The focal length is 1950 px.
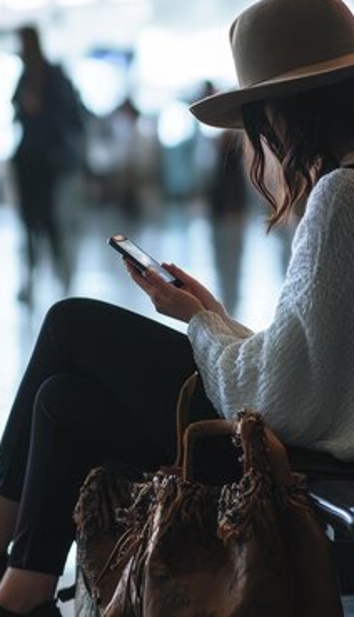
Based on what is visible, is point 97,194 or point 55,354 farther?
point 97,194

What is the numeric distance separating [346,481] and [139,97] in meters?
34.8

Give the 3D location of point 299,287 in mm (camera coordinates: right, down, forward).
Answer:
(189, -32, 3004)

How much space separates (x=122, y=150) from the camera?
1209 inches

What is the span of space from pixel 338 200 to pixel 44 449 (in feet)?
2.20

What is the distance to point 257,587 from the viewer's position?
9.33ft

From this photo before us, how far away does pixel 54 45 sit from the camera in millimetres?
38175

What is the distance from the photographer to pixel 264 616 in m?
2.84

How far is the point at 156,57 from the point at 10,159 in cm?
2644

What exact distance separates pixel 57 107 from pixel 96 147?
2016 centimetres

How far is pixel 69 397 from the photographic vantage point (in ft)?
10.7

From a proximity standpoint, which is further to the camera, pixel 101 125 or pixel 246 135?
pixel 101 125

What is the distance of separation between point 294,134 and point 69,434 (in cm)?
62

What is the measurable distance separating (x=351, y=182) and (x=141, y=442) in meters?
0.61

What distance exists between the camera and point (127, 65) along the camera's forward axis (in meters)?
36.5

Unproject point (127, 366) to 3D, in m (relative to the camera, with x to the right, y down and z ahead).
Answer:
(-0.08, 0.10, 3.27)

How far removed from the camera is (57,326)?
3338 mm

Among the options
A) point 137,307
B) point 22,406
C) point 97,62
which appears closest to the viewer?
point 22,406

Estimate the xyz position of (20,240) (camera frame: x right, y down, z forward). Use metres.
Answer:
(-1.62, -0.70, 20.15)

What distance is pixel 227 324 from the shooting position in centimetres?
323

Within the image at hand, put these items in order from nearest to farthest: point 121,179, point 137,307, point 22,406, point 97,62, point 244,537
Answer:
point 244,537 < point 22,406 < point 137,307 < point 121,179 < point 97,62

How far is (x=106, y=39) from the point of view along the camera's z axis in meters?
37.4
